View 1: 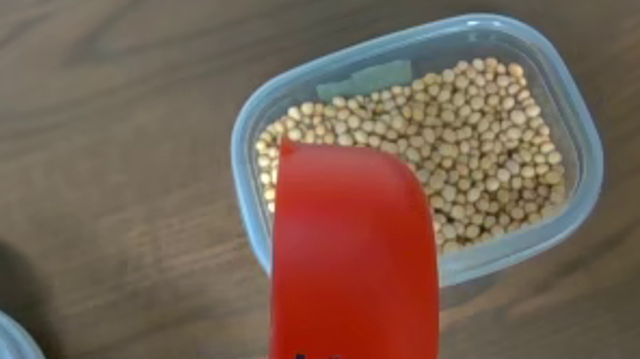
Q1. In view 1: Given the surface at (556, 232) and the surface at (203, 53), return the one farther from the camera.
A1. surface at (203, 53)

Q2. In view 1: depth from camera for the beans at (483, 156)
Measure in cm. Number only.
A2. 34.6

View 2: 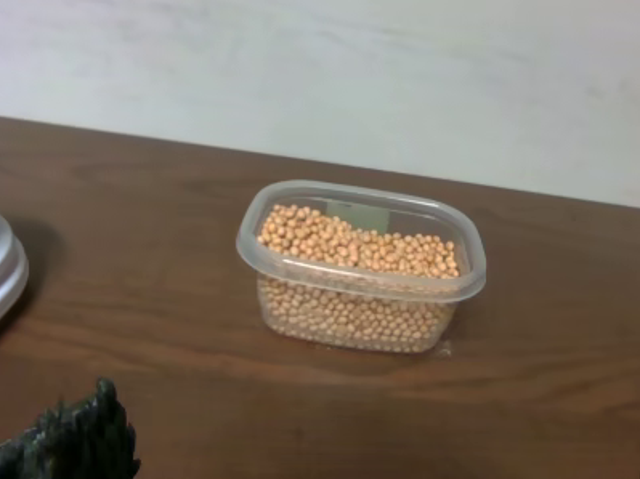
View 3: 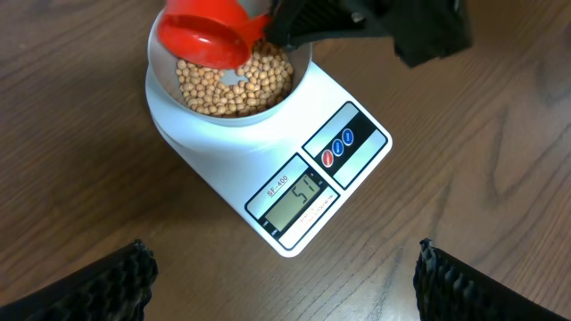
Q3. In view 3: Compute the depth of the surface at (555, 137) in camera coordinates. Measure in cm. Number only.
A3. 31.1

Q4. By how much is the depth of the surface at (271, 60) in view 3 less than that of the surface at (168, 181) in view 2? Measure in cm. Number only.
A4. 28.1

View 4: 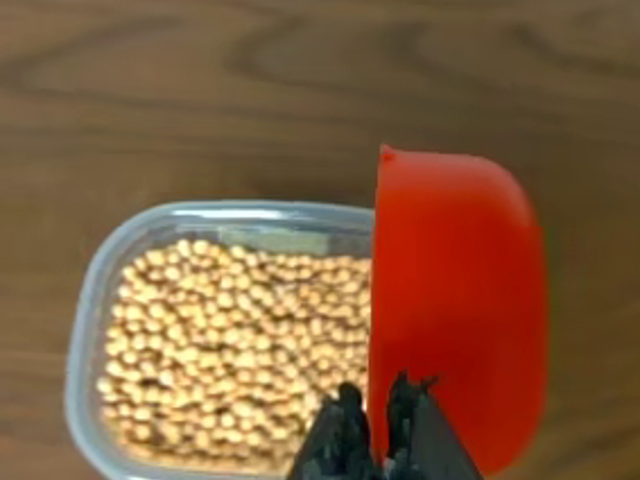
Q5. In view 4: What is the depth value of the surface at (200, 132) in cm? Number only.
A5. 40.7

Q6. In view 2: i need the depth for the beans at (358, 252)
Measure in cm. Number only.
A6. 35.1

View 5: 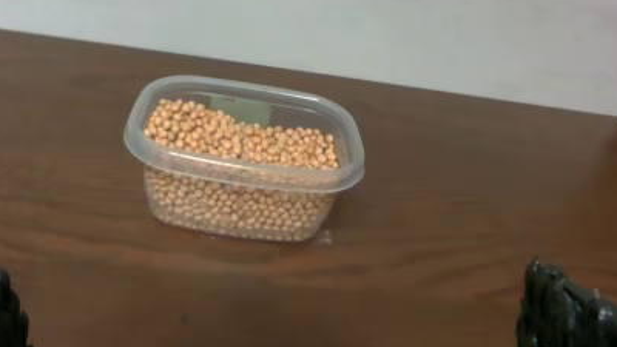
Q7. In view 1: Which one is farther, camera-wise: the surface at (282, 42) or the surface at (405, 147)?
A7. surface at (282, 42)

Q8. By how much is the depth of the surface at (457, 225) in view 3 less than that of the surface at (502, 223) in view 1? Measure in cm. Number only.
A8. 5.4

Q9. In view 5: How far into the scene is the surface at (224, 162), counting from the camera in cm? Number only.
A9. 29.9

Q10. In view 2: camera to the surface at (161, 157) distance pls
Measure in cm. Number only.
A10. 57.9

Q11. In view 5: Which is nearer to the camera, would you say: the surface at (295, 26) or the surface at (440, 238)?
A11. surface at (440, 238)

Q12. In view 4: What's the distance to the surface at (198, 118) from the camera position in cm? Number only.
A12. 41.0

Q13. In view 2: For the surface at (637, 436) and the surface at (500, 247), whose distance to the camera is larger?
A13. surface at (500, 247)

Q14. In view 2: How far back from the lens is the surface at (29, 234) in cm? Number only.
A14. 43.2

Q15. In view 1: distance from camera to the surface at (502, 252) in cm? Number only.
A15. 30.8

